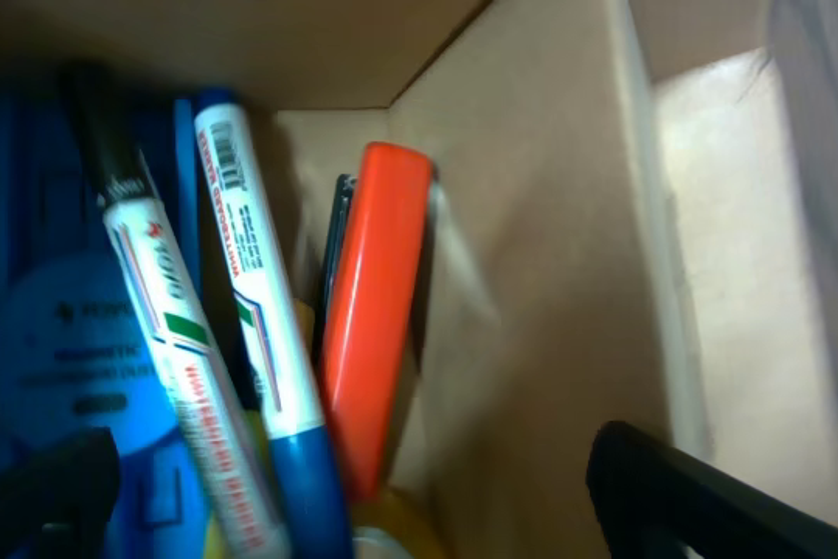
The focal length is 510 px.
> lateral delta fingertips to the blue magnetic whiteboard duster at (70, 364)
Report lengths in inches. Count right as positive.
-2.8
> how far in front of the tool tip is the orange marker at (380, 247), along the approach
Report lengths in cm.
5.9
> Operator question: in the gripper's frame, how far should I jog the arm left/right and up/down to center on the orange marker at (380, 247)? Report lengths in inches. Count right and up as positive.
[0.4, 0.8]
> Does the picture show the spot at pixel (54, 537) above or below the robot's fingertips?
below
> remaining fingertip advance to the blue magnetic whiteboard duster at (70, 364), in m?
0.034
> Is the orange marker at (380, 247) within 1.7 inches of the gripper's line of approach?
yes
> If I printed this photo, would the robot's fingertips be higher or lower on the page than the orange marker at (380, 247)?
lower
